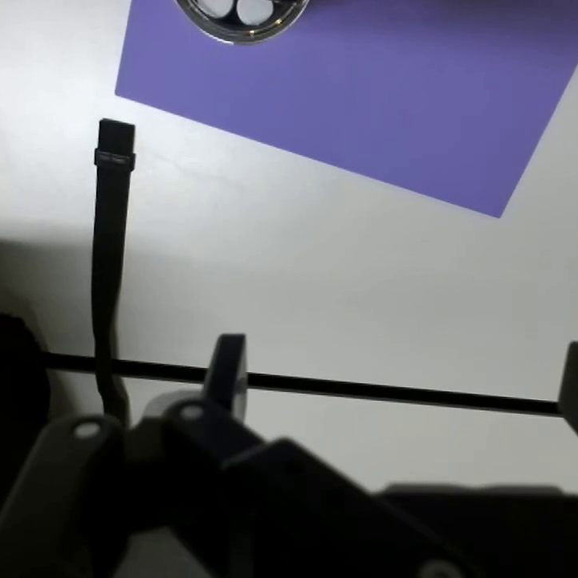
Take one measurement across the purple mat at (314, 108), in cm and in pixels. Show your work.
True span ≈ 31.0 cm
Edge pixels: (156, 108), (555, 108)
Span in pixels = 555 − 156 = 399 px
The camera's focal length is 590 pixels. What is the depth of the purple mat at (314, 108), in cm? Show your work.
Depth = focal length × true span ÷ span in pixels = 590 × 31.0 ÷ 399 = 45.8 cm
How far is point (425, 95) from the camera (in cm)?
45.6
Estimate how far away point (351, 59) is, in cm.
44.2
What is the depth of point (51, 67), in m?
0.44
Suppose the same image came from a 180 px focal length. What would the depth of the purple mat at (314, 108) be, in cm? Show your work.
Depth = focal length × true span ÷ span in pixels = 180 × 31.0 ÷ 399 = 14.0 cm
